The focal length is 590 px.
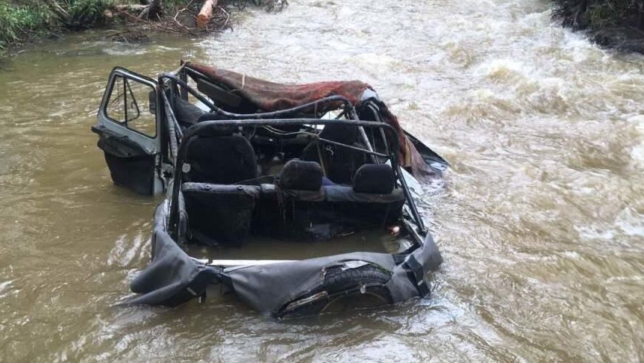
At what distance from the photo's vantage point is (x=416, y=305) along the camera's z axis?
5076 mm

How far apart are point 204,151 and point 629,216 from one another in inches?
195

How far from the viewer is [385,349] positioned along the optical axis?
15.2 feet

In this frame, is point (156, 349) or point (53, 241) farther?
point (53, 241)

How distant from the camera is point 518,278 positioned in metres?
5.61

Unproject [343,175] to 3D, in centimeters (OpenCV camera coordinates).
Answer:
(24, -7, 656)

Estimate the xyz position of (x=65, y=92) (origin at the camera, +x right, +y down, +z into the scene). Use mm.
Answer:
(-4679, -1628, 10936)

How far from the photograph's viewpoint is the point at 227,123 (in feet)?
16.1

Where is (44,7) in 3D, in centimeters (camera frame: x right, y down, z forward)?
(-672, -421, 1454)

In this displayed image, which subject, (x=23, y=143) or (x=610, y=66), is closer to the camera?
(x=23, y=143)

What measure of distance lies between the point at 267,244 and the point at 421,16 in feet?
43.2

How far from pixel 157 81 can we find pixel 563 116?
7.08m

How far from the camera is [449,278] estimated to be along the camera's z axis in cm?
562

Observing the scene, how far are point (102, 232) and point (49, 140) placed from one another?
3122 millimetres

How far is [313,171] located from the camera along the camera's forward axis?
17.5ft

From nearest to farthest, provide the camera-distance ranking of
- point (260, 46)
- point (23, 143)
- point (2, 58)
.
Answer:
1. point (23, 143)
2. point (2, 58)
3. point (260, 46)

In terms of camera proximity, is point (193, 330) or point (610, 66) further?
point (610, 66)

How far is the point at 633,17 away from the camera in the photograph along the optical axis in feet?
46.7

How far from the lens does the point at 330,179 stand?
21.6ft

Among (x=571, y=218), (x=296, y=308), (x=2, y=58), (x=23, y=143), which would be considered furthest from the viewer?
(x=2, y=58)

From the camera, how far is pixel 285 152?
7.35 metres

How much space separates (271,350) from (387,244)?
187 cm

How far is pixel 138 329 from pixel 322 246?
6.32 ft
